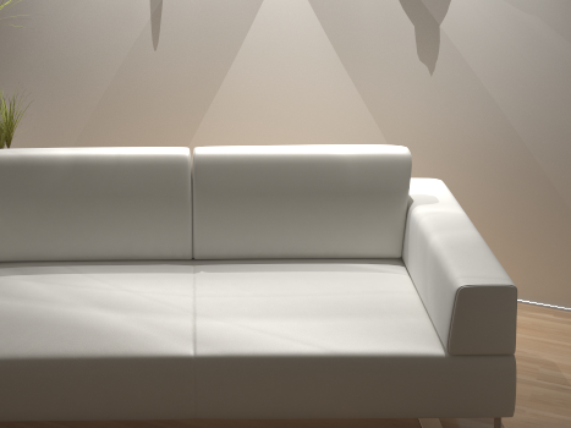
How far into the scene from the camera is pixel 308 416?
3172 millimetres

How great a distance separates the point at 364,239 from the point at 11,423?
1.26 m

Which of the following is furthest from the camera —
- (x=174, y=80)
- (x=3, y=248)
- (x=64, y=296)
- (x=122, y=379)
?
(x=174, y=80)

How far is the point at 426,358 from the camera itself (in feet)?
10.3

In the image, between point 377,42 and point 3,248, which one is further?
point 377,42

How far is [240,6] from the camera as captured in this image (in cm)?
433

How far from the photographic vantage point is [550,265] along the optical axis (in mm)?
4259

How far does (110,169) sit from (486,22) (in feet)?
4.95

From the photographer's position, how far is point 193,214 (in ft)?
11.8

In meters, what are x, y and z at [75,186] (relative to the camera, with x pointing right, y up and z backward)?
(-0.69, 0.08, -3.56)

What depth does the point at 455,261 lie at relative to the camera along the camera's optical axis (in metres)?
3.22

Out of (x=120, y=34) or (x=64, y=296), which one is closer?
(x=64, y=296)

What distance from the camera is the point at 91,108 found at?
4749mm

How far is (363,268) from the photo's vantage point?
3.61m

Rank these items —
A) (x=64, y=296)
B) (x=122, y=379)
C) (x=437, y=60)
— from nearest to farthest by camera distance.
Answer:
(x=122, y=379) → (x=64, y=296) → (x=437, y=60)

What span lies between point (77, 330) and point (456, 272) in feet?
3.55

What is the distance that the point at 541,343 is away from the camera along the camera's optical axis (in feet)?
13.3

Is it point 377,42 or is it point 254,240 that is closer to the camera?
point 254,240

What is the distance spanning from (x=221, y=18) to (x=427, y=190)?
119 centimetres

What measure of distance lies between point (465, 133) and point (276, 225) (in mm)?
972

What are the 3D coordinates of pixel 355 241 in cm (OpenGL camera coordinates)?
(23, -8, -366)

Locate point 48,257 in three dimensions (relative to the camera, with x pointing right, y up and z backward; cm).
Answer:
(-78, -15, -359)

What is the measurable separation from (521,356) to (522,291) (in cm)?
43
